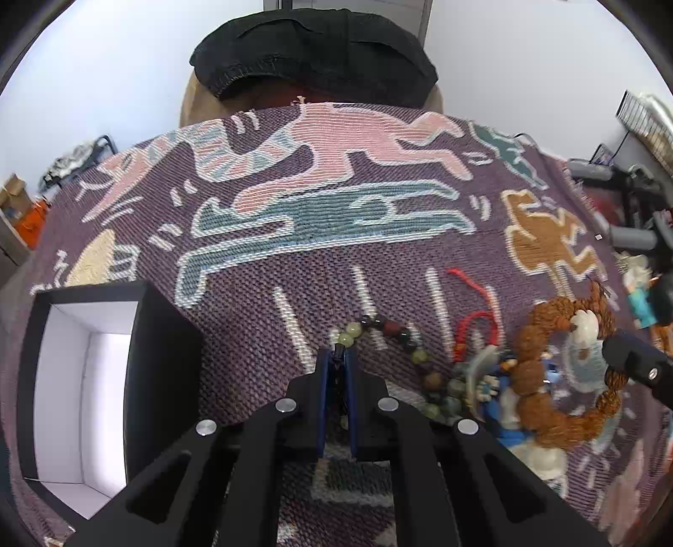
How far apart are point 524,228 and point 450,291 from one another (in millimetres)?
127

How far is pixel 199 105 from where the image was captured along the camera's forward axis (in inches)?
12.69

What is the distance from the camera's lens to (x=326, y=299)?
148 millimetres

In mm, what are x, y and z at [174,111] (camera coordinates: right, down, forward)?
(-725, -744, 834)

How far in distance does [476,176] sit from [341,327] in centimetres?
22.0

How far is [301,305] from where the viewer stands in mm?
145

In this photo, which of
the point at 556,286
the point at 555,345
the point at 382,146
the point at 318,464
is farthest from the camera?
the point at 382,146

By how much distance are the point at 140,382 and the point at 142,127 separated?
1.344m

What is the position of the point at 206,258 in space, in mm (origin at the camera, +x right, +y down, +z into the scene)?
(-87, -11, 159)

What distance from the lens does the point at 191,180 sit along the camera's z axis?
20.6cm

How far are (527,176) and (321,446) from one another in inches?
14.42

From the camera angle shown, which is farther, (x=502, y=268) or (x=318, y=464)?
(x=502, y=268)

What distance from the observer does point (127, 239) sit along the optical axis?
0.546 ft

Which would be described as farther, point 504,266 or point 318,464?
point 504,266

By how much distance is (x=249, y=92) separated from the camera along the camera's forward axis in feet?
1.087

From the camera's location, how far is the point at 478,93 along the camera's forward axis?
82.3cm

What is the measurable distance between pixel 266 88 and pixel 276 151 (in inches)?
8.78

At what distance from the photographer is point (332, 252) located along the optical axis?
16.6cm

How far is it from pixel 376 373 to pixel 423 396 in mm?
28

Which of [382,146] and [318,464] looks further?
[382,146]

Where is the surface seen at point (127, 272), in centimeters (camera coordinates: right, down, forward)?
(-15.7, -0.4, 14.9)

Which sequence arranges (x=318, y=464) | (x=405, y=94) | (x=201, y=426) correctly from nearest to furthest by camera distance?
(x=201, y=426) < (x=318, y=464) < (x=405, y=94)

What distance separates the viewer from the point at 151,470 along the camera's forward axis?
1.61 inches
